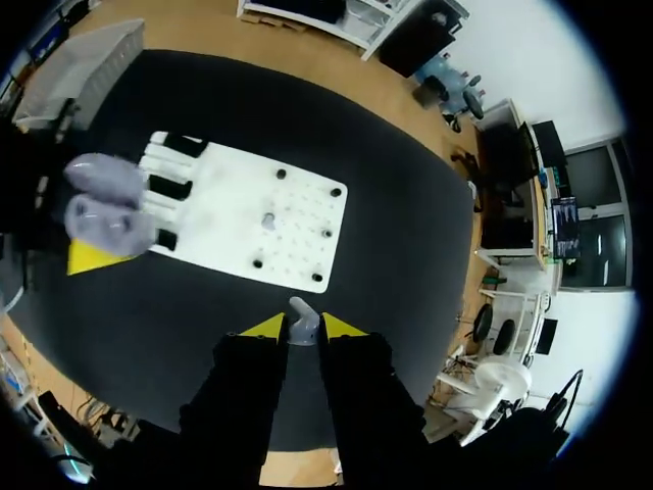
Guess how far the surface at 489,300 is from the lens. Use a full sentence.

The surface at 489,300 lies at roughly 67.1 inches from the camera.

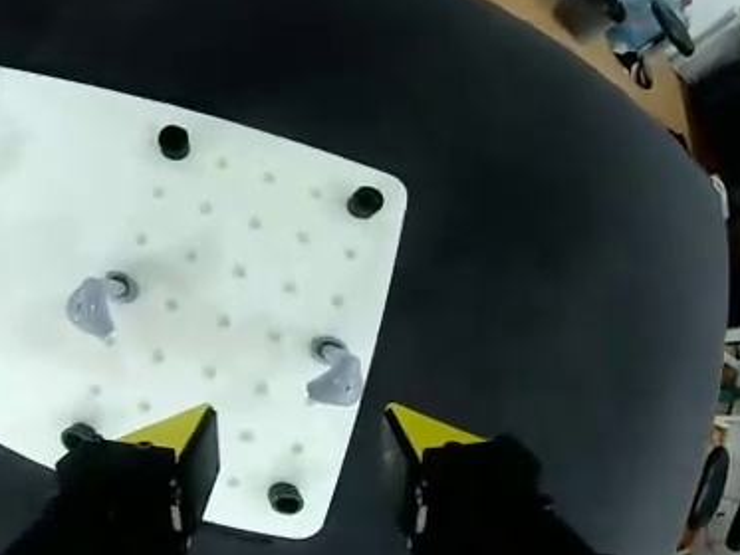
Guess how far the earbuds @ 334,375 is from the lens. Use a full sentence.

The earbuds @ 334,375 lies at roughly 5.1 inches from the camera.

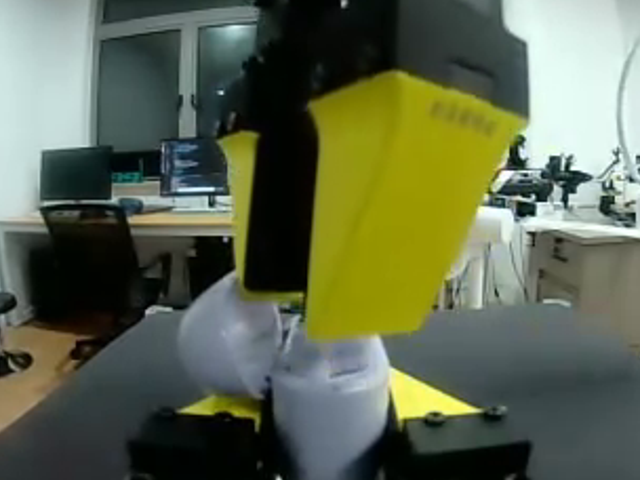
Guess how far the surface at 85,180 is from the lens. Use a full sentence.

The surface at 85,180 lies at roughly 98.4 inches from the camera.

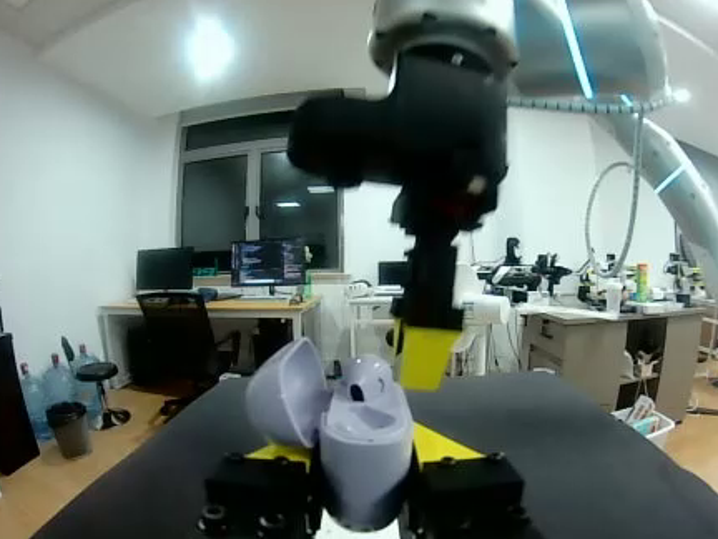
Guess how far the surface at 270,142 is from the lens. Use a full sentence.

The surface at 270,142 lies at roughly 119.3 inches from the camera.

